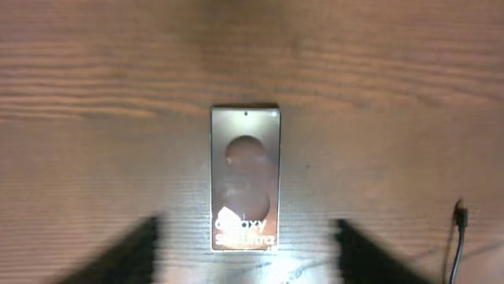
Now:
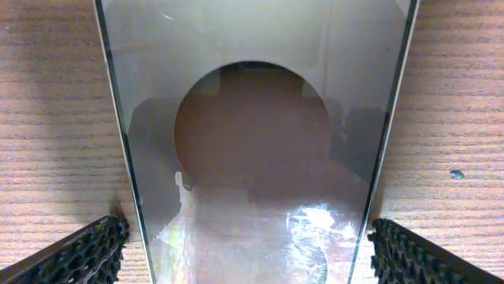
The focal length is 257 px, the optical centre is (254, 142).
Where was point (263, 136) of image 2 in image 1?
[247, 156]
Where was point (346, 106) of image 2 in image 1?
[270, 147]
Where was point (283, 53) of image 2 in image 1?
[252, 133]
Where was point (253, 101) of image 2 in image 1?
[244, 146]
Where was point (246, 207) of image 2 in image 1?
[242, 180]
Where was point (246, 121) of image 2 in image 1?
[242, 151]
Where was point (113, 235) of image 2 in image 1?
on the gripper
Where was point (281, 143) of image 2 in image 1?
[252, 158]
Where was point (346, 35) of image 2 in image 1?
[267, 129]
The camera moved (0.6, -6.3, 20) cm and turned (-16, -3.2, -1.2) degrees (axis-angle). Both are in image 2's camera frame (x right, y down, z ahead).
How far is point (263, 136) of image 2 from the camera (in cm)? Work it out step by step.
Match in image 1: (247, 156)
Lens distortion: small
Without the rotation = (247, 156) rotated by (16, 3.2, 1.2) degrees = (262, 83)
Parallax in y = 83 - 136 = -53 px
Pixels from centre = 83 - 142 = -59 px
Depth = (focal length * move down - pixels from centre * move ahead) / parallax = (257 * (-6.3) - (-59) * 20) / (-53) = (-1619.1 - (-1180)) / (-53) = -439.1 / (-53) = 8.3 cm
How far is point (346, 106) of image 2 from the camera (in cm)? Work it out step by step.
Match in image 1: (270, 147)
Lens distortion: small
Without the rotation = (270, 147) rotated by (16, 3.2, 1.2) degrees = (286, 74)
Parallax in x = 286 - 346 = -60 px
Pixels from centre = 286 - 254 = 32 px
Depth = (focal length * move right - pixels from centre * move ahead) / parallax = (257 * 0.6 - 32 * 20) / (-60) = (154.2 - 640) / (-60) = -485.8 / (-60) = 8.1 cm
